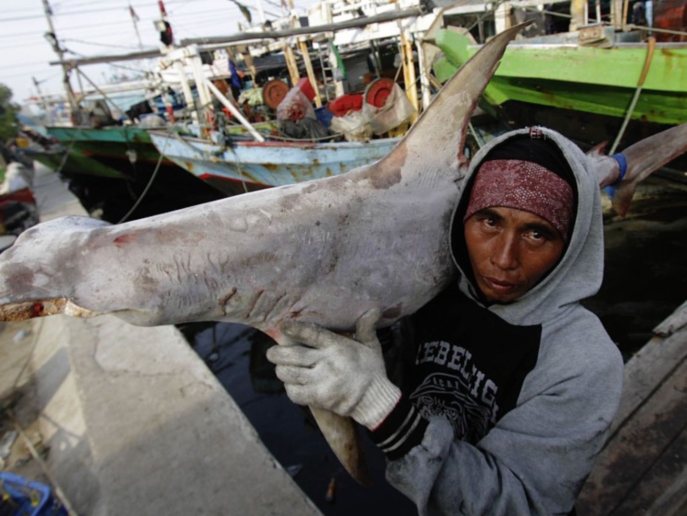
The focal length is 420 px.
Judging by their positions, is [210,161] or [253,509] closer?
[253,509]

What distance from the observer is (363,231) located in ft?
3.77

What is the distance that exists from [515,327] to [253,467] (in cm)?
206

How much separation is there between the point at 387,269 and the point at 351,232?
151 mm

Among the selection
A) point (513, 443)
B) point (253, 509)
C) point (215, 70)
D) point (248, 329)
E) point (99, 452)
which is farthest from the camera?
point (215, 70)

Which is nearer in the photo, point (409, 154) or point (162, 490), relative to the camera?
point (409, 154)

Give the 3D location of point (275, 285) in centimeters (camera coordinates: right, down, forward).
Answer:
(-17, 7, 108)

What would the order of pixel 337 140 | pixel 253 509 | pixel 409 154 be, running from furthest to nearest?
pixel 337 140 > pixel 253 509 > pixel 409 154

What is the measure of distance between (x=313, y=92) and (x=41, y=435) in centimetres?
887

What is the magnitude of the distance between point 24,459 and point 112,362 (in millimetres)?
1006

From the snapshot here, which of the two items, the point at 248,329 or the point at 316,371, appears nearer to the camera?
the point at 316,371

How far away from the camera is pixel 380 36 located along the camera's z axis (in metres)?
8.05

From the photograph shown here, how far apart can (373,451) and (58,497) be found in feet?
7.88

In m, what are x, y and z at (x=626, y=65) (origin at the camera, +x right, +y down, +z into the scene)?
(3.14, -2.12, 4.37)

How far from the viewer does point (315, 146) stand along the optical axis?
6.58 meters

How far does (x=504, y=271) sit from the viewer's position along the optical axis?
3.39 ft

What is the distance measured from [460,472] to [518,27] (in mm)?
1169

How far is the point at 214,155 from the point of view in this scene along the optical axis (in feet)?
25.4

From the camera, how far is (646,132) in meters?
5.05

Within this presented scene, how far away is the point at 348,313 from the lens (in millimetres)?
1147

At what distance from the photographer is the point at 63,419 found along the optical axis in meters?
4.06

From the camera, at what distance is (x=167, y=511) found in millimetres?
2414

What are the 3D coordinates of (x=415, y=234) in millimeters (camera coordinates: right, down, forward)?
(212, -67, 1200)
